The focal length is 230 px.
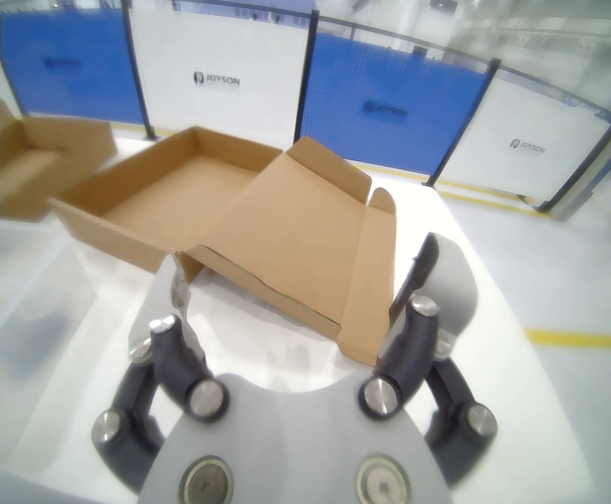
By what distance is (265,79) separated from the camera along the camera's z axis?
191.1 centimetres

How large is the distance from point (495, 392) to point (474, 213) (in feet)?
8.647

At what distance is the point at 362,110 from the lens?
2025 mm

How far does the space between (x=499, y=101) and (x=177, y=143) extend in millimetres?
2746

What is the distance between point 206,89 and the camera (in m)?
1.993

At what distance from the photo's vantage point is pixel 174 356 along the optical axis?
0.234 feet

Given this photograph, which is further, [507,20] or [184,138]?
[507,20]

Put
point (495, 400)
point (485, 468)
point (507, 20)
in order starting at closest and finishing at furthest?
point (485, 468) → point (495, 400) → point (507, 20)

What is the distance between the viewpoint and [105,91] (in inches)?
80.21

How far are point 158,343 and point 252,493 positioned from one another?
5.2cm

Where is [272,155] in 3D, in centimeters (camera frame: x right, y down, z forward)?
(-5.5, -18.6, 48.2)

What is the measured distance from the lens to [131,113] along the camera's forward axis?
2.178 m

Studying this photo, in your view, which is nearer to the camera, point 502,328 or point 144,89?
point 502,328

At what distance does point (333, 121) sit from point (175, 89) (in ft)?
4.793

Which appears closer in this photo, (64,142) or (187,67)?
(64,142)

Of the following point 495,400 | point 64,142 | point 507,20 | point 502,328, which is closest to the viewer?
point 495,400

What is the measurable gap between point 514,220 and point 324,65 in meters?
2.506

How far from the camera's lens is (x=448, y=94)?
6.217 feet

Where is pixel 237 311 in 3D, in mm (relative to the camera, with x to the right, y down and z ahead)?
(-76, 85, 285)

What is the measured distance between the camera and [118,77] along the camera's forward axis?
6.392 feet

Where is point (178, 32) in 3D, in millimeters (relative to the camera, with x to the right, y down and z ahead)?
(-950, -1681, 1705)

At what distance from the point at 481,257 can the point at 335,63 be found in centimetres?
199.4

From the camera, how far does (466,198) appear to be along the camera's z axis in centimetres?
249.1
